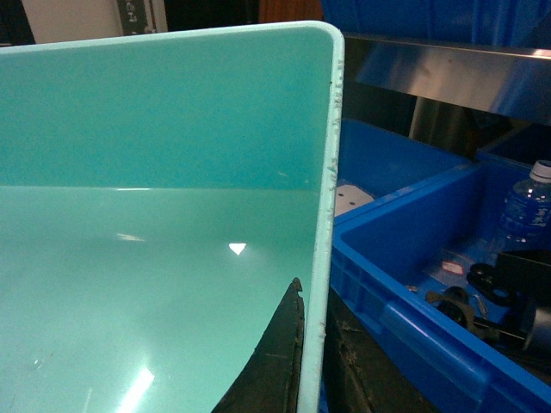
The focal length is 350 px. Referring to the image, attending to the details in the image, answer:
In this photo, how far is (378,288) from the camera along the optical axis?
1.079 feet

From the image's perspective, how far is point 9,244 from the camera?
0.204 m

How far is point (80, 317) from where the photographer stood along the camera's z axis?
179mm

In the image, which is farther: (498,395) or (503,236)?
(503,236)

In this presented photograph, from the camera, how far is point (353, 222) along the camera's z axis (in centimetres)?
42.2

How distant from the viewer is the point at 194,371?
0.156 metres

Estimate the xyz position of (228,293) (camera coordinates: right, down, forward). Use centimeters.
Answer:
(-2.7, 4.1, 17.3)

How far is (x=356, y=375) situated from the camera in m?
0.066

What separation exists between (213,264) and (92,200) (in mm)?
95

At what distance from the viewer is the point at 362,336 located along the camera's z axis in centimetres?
7.5

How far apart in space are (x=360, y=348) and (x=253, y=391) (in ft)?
0.078

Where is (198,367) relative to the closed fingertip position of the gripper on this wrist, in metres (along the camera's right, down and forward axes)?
(-0.047, 0.048, 0.055)

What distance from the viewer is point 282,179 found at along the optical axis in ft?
0.626

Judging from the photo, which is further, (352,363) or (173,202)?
(173,202)

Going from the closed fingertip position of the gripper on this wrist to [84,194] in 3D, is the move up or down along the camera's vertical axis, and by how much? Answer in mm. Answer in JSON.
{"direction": "up", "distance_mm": 35}

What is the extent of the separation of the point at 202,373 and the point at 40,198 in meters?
0.159

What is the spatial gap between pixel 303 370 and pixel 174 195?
162 millimetres

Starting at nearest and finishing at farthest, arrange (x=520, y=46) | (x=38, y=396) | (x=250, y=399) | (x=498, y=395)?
(x=250, y=399) < (x=38, y=396) < (x=498, y=395) < (x=520, y=46)

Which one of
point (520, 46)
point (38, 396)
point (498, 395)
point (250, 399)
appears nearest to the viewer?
point (250, 399)

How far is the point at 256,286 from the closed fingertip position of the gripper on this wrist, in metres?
0.076

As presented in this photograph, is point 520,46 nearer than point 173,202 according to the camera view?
No

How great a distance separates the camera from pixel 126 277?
187mm

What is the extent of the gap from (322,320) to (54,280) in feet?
0.598

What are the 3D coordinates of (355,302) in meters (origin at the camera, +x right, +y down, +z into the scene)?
(0.075, 0.090, 0.347)

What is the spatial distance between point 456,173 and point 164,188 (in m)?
0.488

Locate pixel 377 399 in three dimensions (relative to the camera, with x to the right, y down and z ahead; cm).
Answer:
(1.7, 3.3, 6.1)

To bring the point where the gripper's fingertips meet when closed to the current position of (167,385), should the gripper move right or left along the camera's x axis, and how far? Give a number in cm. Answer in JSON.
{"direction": "left", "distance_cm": 6.0}
